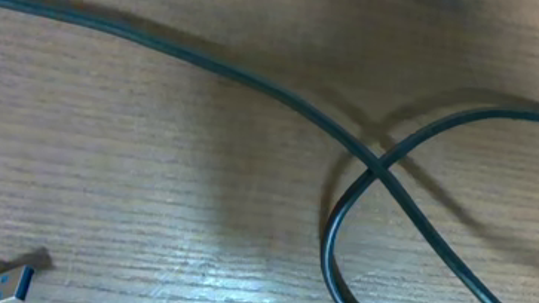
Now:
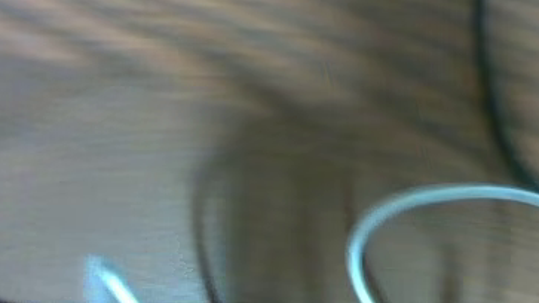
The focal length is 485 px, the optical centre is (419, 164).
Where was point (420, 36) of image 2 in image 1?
out of view
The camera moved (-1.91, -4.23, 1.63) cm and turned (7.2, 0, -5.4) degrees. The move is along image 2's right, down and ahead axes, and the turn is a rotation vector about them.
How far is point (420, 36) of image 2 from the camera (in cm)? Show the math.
In image 1: out of view, so can't triangulate
Estimated depth: about 17.8 cm
